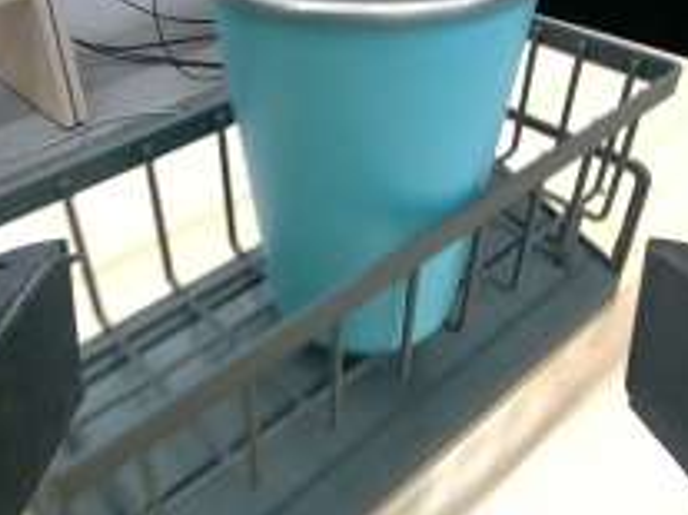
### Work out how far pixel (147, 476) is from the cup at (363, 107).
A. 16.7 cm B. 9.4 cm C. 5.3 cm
B

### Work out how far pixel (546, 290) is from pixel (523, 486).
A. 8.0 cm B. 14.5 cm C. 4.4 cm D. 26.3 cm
A

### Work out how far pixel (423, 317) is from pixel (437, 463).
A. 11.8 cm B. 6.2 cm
B

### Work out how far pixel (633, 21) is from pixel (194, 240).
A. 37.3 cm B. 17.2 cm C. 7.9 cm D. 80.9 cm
D

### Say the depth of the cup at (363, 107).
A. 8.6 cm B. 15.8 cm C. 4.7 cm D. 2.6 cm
B

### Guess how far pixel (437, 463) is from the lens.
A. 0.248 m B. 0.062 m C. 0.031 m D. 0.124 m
A

